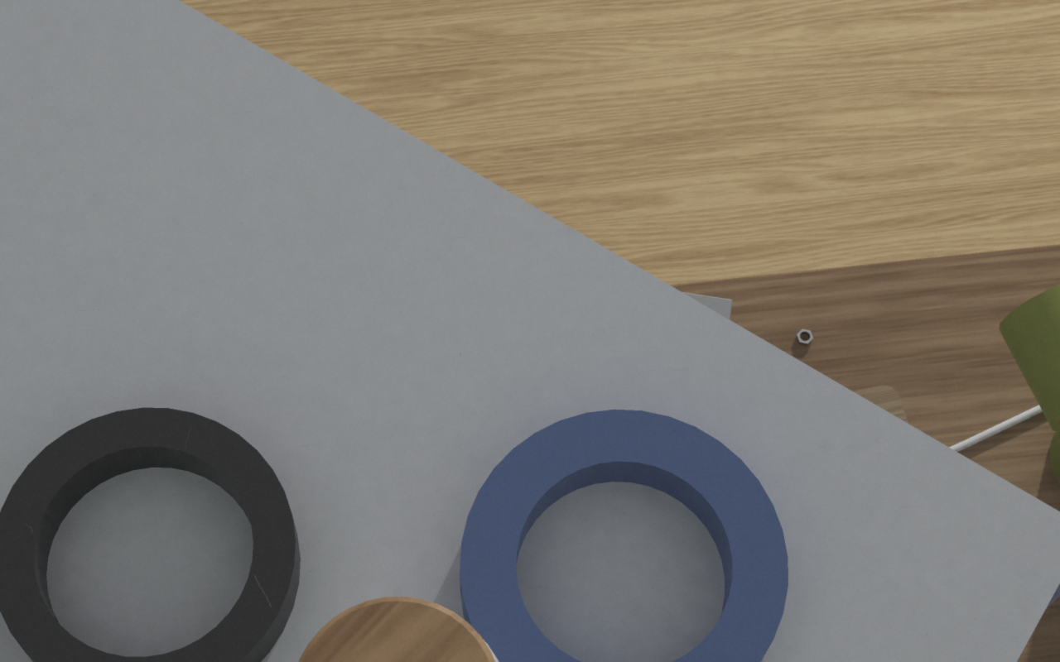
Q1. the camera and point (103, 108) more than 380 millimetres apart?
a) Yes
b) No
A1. a) Yes

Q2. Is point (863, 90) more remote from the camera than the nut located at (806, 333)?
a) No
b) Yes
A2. b) Yes

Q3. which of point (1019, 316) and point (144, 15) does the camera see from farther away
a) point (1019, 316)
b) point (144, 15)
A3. a) point (1019, 316)

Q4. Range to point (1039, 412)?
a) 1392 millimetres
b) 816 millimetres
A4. a) 1392 millimetres

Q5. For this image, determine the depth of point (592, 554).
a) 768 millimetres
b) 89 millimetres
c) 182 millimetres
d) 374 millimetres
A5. a) 768 millimetres

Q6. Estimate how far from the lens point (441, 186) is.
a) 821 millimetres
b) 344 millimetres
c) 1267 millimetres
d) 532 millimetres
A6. a) 821 millimetres

